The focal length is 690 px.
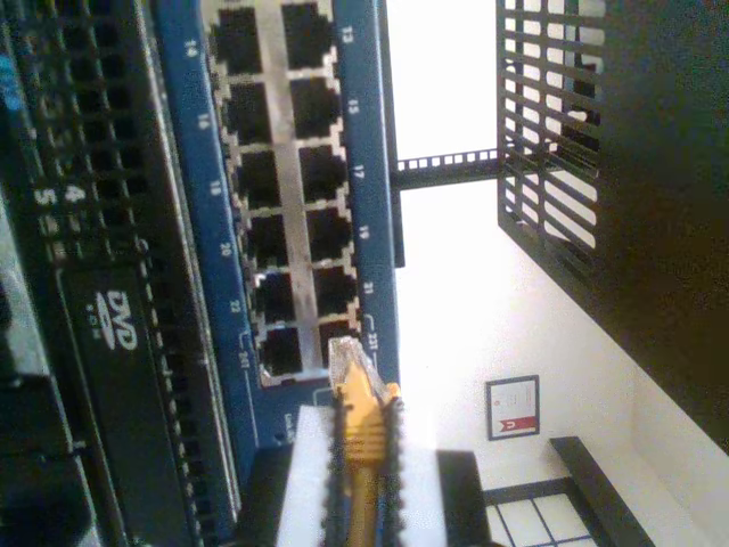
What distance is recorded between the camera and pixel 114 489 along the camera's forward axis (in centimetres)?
16.3

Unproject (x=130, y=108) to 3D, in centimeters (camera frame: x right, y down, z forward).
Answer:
(-4.7, -3.1, 13.4)

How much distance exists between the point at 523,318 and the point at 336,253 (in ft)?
14.369

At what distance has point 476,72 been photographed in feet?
9.577

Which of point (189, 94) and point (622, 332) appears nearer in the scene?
point (189, 94)

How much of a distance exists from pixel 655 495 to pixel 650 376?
445.6cm

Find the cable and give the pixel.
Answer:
[361, 438]

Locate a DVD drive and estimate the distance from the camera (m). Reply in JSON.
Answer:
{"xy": [113, 342], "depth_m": 0.149}

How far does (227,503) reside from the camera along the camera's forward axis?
17.0 centimetres

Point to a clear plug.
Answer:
(345, 357)

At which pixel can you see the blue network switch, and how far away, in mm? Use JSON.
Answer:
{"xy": [365, 228], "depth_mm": 161}

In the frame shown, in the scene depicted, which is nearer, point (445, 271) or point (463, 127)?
point (463, 127)

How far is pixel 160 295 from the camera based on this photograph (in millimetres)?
148

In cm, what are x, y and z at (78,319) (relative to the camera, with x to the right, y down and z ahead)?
(-6.2, 1.0, 14.6)

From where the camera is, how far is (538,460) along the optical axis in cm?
493.7

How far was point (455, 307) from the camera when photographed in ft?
14.389

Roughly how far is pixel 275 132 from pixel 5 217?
0.055 m

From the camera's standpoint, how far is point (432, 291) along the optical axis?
4.328m

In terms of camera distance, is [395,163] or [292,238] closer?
[292,238]

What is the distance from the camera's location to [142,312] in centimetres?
14.8

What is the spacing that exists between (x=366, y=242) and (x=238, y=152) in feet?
0.116
